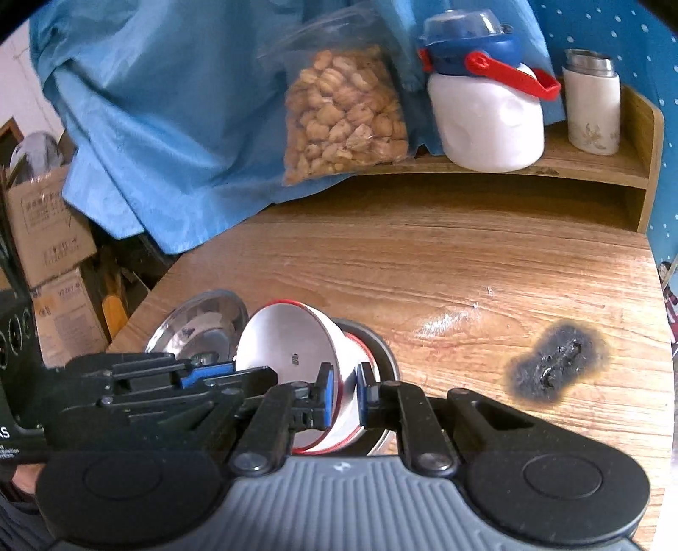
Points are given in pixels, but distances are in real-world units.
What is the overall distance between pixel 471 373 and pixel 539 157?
8.60 inches

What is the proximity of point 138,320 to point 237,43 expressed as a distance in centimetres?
45.3

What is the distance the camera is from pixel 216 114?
1.317 feet

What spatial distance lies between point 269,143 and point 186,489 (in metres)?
0.522

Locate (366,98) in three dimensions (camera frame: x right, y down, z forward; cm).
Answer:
(2.5, -20.8, 28.7)

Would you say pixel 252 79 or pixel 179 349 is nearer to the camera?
pixel 179 349

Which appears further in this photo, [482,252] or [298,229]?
[298,229]

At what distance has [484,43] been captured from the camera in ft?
0.569

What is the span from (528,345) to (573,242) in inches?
5.36

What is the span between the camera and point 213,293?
0.352 meters

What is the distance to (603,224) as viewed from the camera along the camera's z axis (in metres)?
0.249

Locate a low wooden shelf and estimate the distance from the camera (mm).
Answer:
(593, 170), 214 mm

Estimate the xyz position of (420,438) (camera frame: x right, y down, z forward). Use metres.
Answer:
(0.017, 0.032, 0.062)

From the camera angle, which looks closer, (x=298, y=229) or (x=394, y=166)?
(x=394, y=166)

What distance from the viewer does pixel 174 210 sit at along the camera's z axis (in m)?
0.500

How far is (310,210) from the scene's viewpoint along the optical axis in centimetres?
46.6

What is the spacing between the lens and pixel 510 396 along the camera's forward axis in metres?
0.190

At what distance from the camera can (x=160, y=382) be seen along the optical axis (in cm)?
17.1

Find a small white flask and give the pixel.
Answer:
[593, 110]
